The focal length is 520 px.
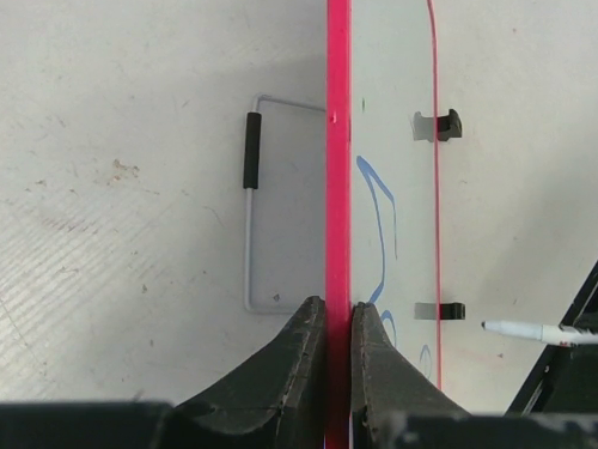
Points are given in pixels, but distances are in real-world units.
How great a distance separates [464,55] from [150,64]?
269mm

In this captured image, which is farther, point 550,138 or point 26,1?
point 550,138

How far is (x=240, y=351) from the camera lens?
346mm

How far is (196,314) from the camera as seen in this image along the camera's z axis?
1.112ft

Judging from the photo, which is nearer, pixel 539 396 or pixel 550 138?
pixel 539 396

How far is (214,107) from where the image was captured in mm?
362

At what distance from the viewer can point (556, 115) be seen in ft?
1.627

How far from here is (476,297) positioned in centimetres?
42.8

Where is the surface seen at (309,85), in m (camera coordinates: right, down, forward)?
(0.009, -0.102, 0.392)

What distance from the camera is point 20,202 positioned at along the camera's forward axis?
1.022 feet

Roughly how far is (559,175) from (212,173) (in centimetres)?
34.0

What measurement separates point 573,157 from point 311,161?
0.292 meters

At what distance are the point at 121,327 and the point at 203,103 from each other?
15.4 centimetres

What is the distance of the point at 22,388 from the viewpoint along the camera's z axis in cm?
29.8

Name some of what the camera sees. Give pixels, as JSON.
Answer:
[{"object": "wire stand", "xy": [251, 152]}]

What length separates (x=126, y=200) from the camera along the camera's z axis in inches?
13.10

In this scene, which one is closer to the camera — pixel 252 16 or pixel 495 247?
pixel 252 16

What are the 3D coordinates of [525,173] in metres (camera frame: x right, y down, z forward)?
(0.213, -0.049, 0.468)
